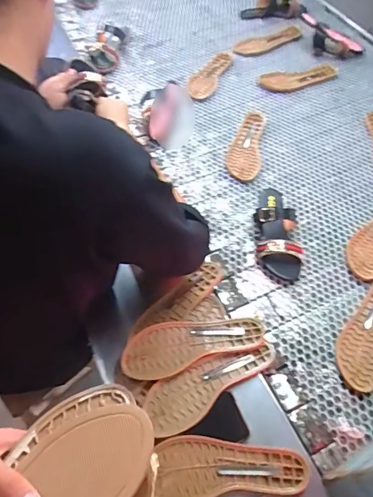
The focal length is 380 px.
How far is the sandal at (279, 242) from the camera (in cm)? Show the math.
Endpoints: (275, 190), (280, 279)
True size ≈ 18.4 cm
Apparent size = √((280 - 275)² + (279 - 190)²) = 89 px
Distance = focal length · true size / apparent size = 380 · 18.4 / 89 = 78.6 cm
